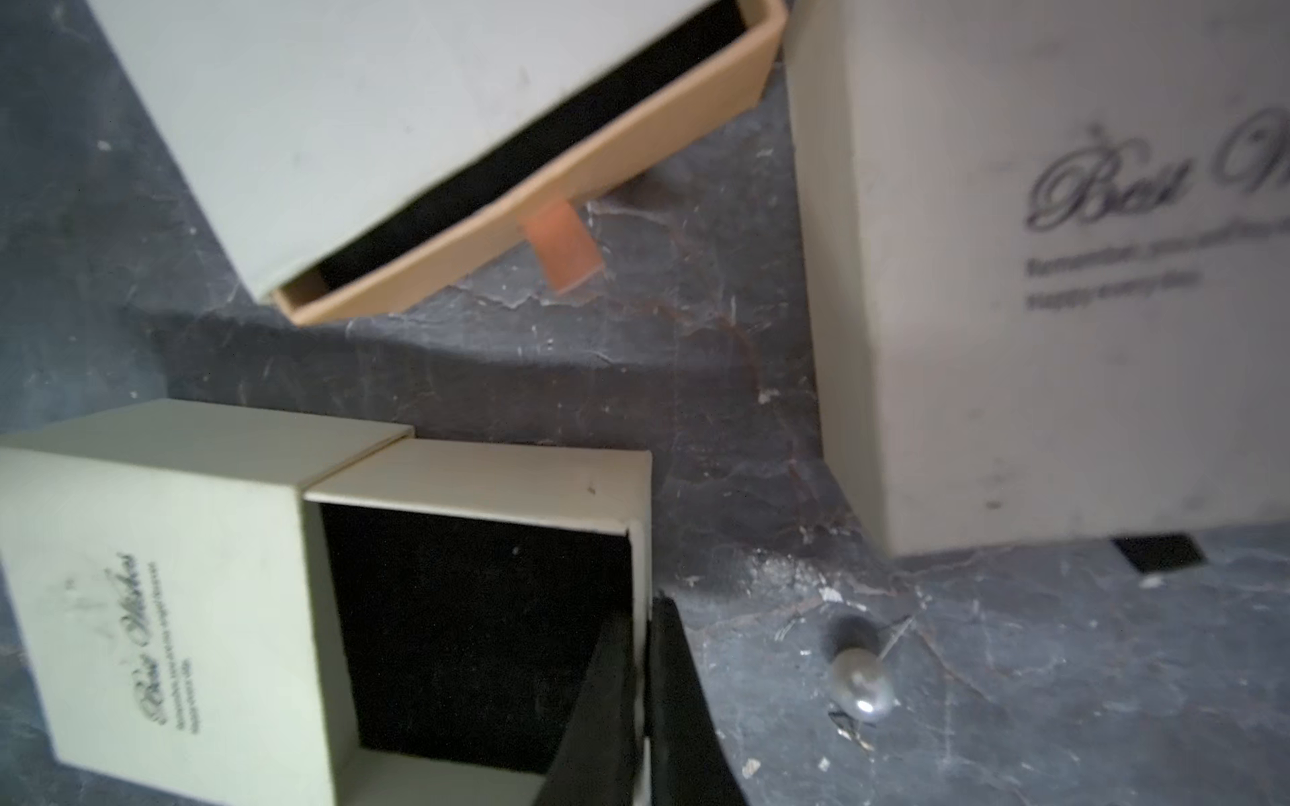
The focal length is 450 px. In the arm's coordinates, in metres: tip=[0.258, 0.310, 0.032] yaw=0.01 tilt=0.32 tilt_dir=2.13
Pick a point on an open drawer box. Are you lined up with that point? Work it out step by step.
Open drawer box: at (160, 592)
Where the gripper would land: (651, 585)
Error right in the image ≈ -0.094 m
Error up in the image ≈ 0.013 m
Image right, in the arm's axes = (cos(yaw), sin(yaw)) = (cos(0.01), sin(0.01)) = (1.000, 0.010)
Image up, in the arm's axes = (-sin(yaw), cos(yaw)) = (-0.010, 1.000)
Move = error right · image right + error up · image up = -0.094 · (1.000, 0.010) + 0.013 · (-0.010, 1.000) = (-0.094, 0.012) m
New position = tip + move = (0.258, 0.310) + (-0.094, 0.012) = (0.164, 0.322) m
Length of the move = √((-0.094)² + 0.012²) = 0.095 m
Lined up (within 0.02 m)? 0.095 ≥ 0.02, so no
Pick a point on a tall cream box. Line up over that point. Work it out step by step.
Tall cream box: at (1046, 314)
Where the gripper would land: (651, 585)
Error right in the image ≈ 0.056 m
Error up in the image ≈ 0.066 m
Image right, in the arm's axes = (cos(yaw), sin(yaw)) = (cos(0.01), sin(0.01)) = (1.000, 0.010)
Image up, in the arm's axes = (-sin(yaw), cos(yaw)) = (-0.010, 1.000)
Move = error right · image right + error up · image up = 0.056 · (1.000, 0.010) + 0.066 · (-0.010, 1.000) = (0.055, 0.067) m
New position = tip + move = (0.258, 0.310) + (0.055, 0.067) = (0.313, 0.377) m
Length of the move = √(0.055² + 0.067²) = 0.087 m
Lined up before the move (within 0.02 m)? 0.087 ≥ 0.02, so no
